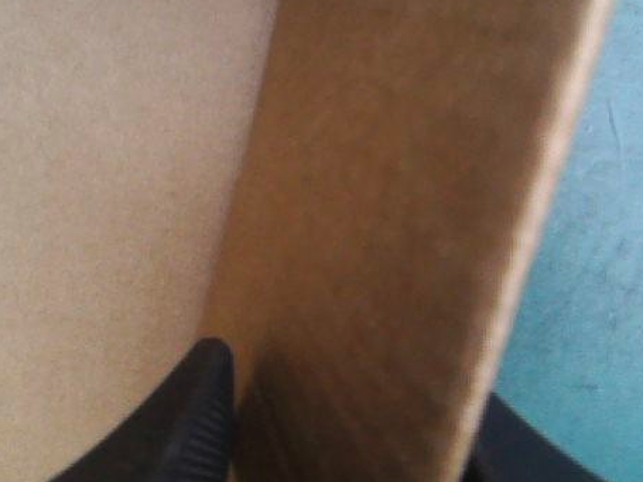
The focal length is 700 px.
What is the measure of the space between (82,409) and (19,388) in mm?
18

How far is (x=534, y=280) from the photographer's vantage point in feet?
0.58

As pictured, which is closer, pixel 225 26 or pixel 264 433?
pixel 264 433

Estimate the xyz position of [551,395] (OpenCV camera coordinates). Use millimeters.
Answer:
(58, 39, 181)

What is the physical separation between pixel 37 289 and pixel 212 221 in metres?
0.05

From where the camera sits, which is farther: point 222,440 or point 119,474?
point 222,440

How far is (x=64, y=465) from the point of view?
0.19 m

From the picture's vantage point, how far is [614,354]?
17.8 centimetres

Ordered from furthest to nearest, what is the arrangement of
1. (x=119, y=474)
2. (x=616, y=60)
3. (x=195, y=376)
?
(x=616, y=60) > (x=195, y=376) > (x=119, y=474)

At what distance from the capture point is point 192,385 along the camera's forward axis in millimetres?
100

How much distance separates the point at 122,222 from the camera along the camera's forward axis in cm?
18.0

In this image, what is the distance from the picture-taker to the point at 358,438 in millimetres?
89

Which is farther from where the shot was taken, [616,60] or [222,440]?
[616,60]

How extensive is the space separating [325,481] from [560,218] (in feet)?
0.34

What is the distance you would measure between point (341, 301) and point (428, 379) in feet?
0.08

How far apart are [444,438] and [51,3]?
0.15 meters

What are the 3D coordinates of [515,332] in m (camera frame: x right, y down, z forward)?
(0.049, 0.023, 0.178)

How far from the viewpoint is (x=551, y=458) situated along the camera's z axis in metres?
0.08

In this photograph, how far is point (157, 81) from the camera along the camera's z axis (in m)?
0.17

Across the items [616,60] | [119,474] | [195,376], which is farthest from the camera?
[616,60]

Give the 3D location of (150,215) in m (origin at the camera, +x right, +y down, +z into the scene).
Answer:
(-0.044, -0.007, 0.180)

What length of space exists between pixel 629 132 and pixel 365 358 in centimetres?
11.0

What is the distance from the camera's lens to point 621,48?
0.536 ft
